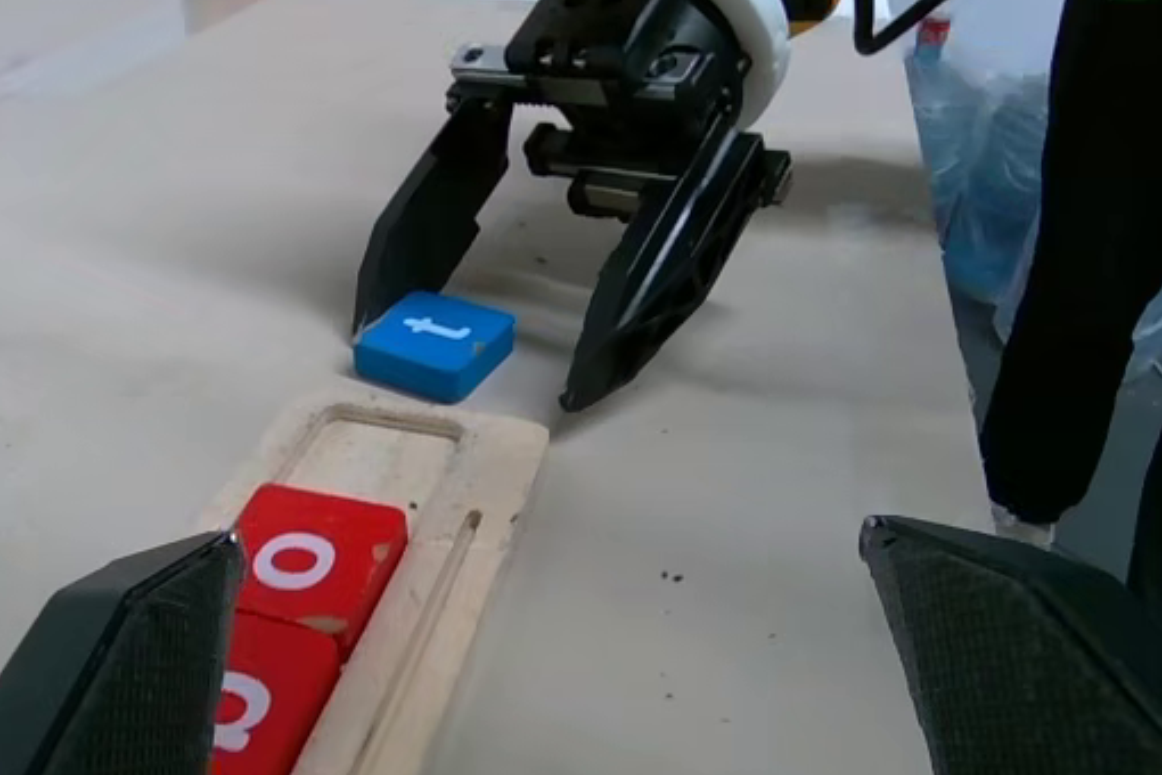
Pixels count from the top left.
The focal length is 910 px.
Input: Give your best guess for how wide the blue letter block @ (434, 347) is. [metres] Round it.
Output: Probably around 0.03 metres.
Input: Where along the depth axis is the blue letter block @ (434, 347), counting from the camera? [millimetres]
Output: Approximately 216 millimetres.
